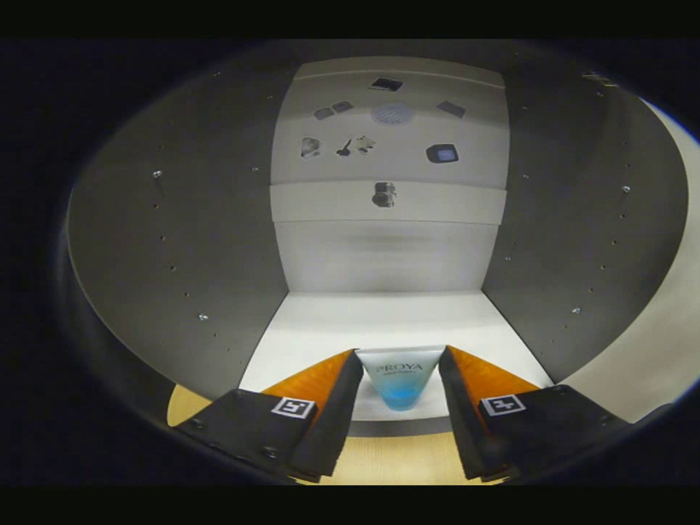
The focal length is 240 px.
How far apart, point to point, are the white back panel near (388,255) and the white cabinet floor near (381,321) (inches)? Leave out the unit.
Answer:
5.0
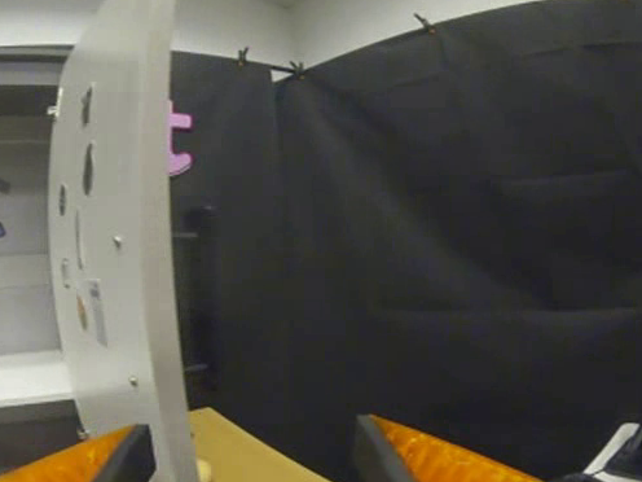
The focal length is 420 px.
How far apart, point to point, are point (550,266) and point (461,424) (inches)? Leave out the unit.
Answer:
19.2
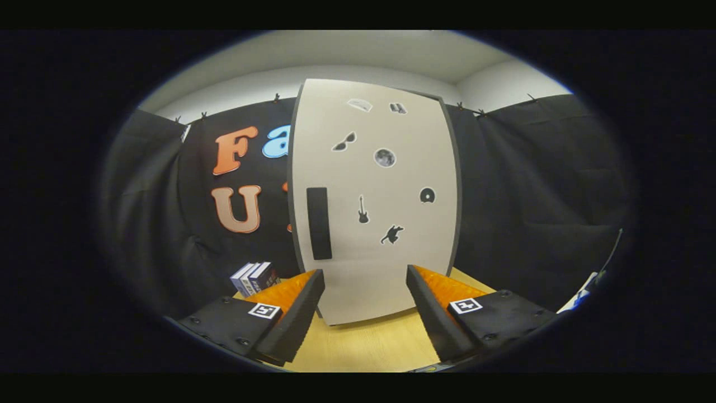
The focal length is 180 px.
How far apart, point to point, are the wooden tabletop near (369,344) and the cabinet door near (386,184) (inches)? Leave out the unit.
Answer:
19.0
